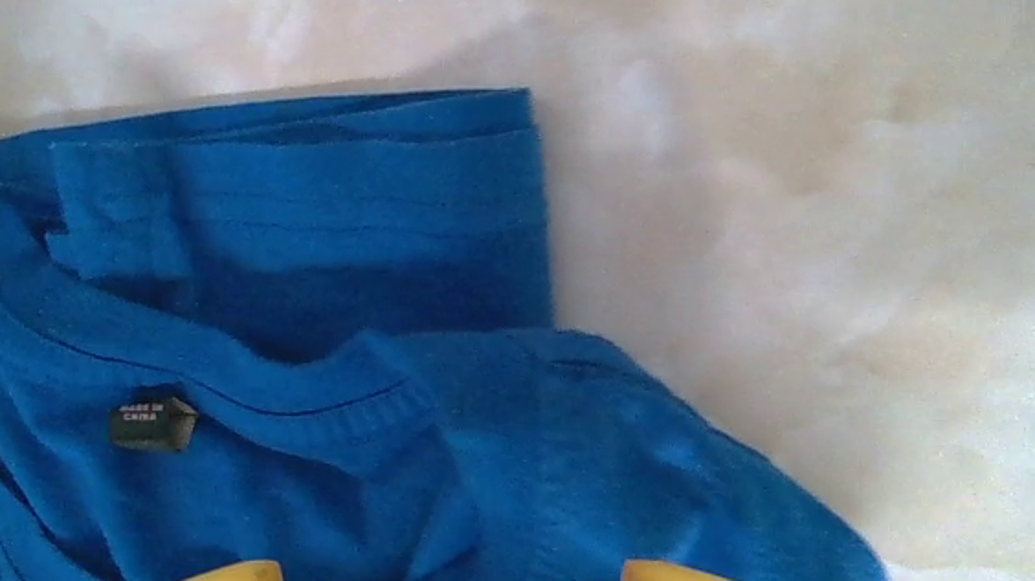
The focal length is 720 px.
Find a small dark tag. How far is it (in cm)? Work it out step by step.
Position in the image: (160, 426)
Edges: (111, 424), (195, 424)
Span in the image = 195 - 111 = 84 px
Actual span ≈ 1.9 cm
Distance from the camera = focal length · actual span / span in the image = 720 · 1.9 / 84 = 16.3 cm
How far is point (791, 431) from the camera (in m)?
0.137
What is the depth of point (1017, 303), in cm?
12.1
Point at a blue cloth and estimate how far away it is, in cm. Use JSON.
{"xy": [323, 270], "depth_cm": 15.5}
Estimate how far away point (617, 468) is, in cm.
11.9
